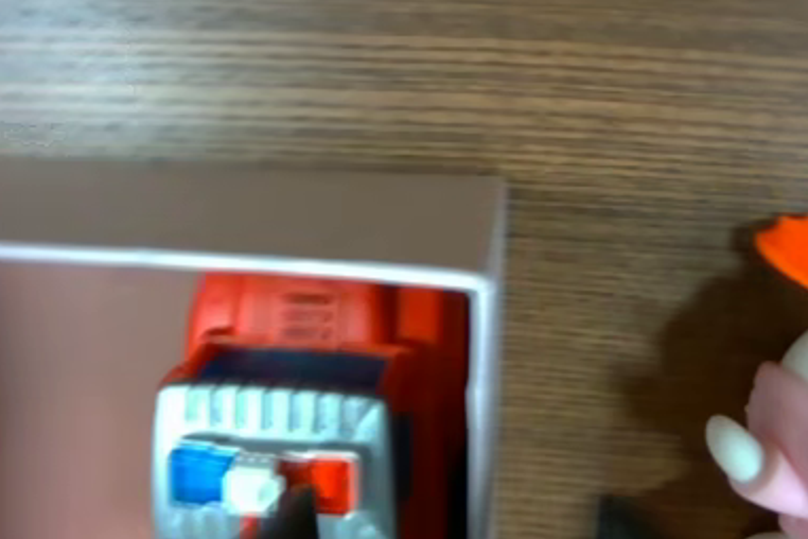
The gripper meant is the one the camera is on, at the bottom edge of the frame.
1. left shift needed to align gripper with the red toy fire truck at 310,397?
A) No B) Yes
B
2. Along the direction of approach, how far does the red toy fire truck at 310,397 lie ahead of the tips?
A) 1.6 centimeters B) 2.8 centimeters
A
